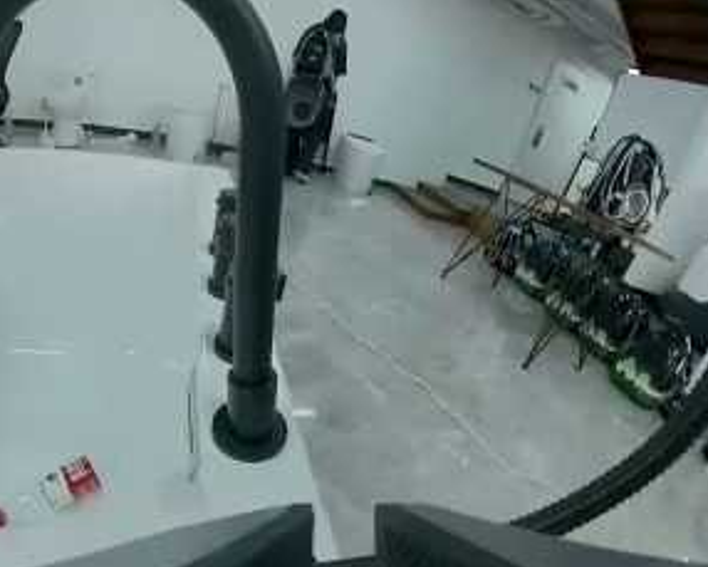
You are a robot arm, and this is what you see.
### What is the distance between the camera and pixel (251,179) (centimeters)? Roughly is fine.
It's roughly 18 cm from the lens.

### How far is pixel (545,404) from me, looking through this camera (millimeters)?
Looks like 1453 mm.

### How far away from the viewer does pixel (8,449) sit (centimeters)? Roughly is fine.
Maybe 49 cm.

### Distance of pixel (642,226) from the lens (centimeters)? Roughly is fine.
It's 147 cm away.

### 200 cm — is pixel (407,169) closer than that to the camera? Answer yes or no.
no

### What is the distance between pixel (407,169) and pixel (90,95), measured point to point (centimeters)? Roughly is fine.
Roughly 346 cm in a straight line.

